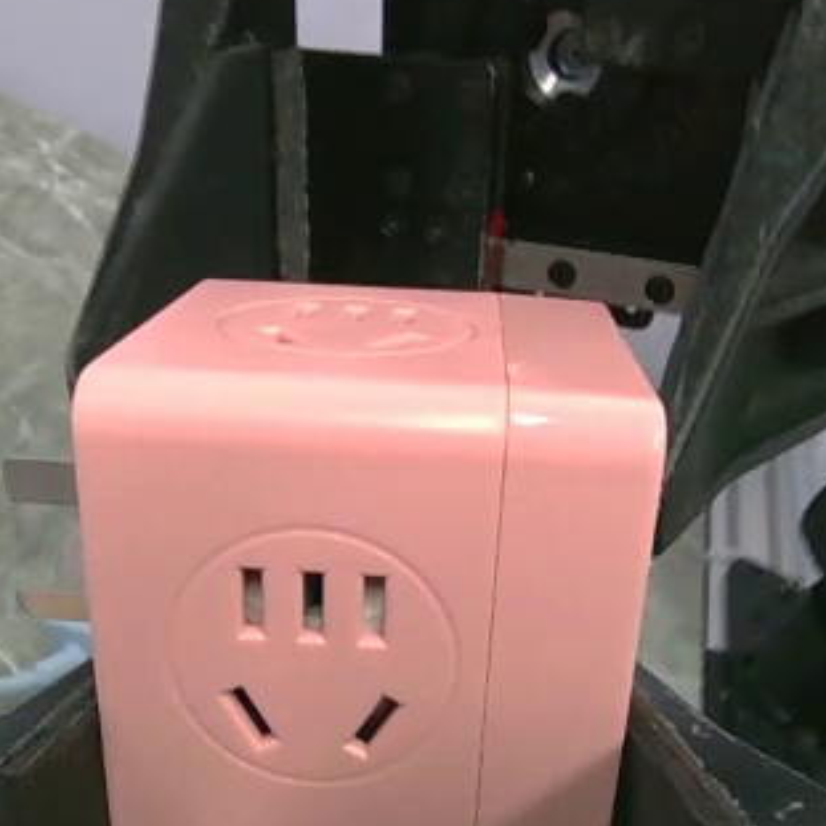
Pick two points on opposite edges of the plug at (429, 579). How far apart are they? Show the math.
Actual span ≈ 5.7 cm
Opposite edges: (86, 563), (643, 589)
Apparent span = √((643 - 86)² + (589 - 563)²) = 558 px
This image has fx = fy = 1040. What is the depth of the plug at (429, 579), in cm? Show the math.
Depth = focal length × actual span / apparent span = 1040 × 5.7 / 558 = 10.6 cm
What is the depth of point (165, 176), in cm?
16.9
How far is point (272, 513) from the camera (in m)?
0.10
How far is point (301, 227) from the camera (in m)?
0.21
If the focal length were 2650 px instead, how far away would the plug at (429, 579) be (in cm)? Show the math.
Depth = focal length × actual span / apparent span = 2650 × 5.7 / 558 = 27.1 cm
